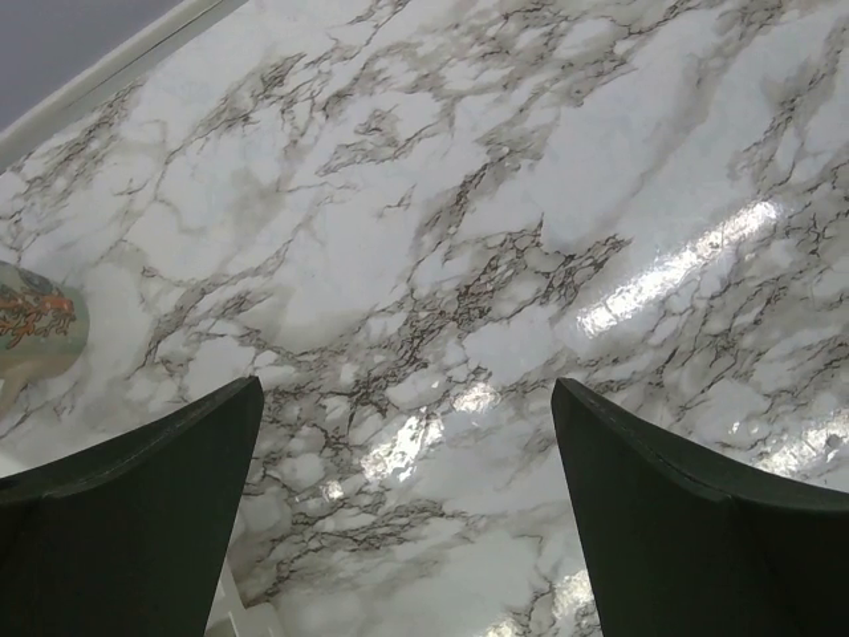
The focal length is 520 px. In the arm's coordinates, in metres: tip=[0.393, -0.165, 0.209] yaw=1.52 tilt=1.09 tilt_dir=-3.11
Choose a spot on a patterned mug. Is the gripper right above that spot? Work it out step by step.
Patterned mug: at (43, 312)
Going straight down, the gripper lands at: (469, 414)
Gap right in the image ≈ -0.283 m
Gap up in the image ≈ 0.070 m
Image right, in the arm's axes = (cos(yaw), sin(yaw)) = (cos(1.52), sin(1.52)) = (0.051, 0.999)
Image up, in the arm's axes = (-sin(yaw), cos(yaw)) = (-0.999, 0.051)
Move = gap right · image right + gap up · image up = -0.283 · (0.051, 0.999) + 0.070 · (-0.999, 0.051) = (-0.084, -0.279) m
Goal = tip + move = (0.393, -0.165) + (-0.084, -0.279) = (0.309, -0.444) m
Distance to move = √((-0.084)² + (-0.279)²) = 0.291 m
Lined up (within 0.02 m)? 0.291 ≥ 0.02, so no
